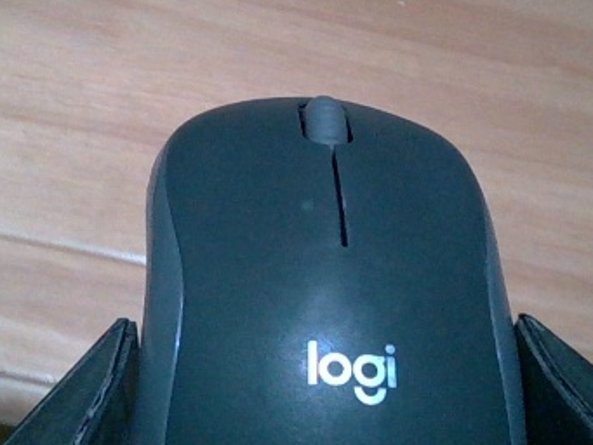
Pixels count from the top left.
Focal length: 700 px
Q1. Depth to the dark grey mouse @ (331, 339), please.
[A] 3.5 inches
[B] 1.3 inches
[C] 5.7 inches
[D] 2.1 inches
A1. [A] 3.5 inches

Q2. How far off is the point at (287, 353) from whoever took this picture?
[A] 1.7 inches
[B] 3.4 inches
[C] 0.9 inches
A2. [B] 3.4 inches

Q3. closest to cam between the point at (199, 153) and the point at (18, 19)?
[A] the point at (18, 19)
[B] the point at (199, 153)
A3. [B] the point at (199, 153)

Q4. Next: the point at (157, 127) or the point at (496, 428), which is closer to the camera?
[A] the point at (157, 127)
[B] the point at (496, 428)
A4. [B] the point at (496, 428)

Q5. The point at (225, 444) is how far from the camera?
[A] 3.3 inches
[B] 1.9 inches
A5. [A] 3.3 inches

